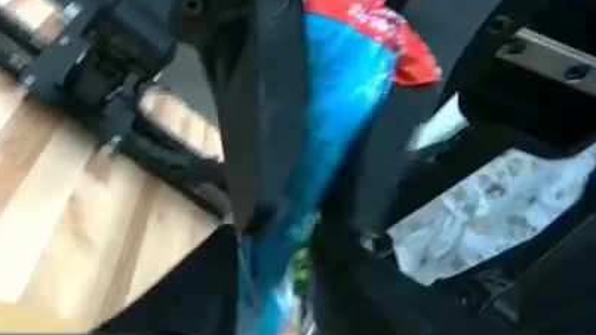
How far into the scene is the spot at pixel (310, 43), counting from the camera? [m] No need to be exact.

The depth is 0.09 metres.

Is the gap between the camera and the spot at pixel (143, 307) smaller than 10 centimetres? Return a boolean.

True

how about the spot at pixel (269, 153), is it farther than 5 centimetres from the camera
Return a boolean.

True

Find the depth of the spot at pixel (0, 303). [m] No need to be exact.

Its depth is about 0.33 metres.

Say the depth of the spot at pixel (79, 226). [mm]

Around 428 millimetres.

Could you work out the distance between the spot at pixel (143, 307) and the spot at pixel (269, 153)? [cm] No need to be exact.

~4 centimetres

